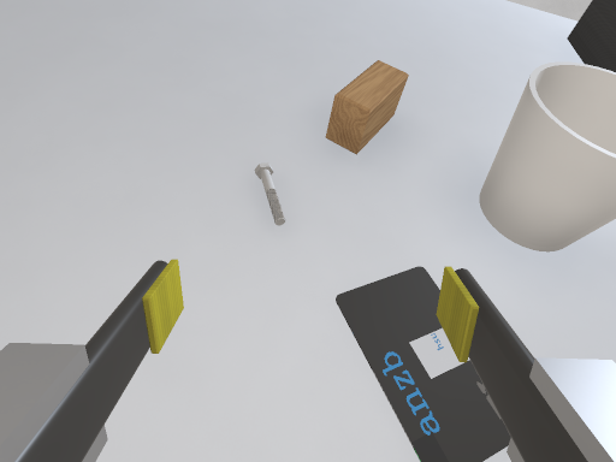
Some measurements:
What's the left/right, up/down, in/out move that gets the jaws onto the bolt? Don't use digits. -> Twenty-three millimetres to the left; seven millimetres up; ninety-one millimetres forward.
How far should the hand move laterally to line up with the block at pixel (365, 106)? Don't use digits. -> Thirty-one millimetres to the right.
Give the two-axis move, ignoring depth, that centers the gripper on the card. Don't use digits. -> Fifty millimetres to the right; fifty-three millimetres down.
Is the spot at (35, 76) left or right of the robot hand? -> Left.
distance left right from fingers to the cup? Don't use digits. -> One hundred twelve millimetres to the right.
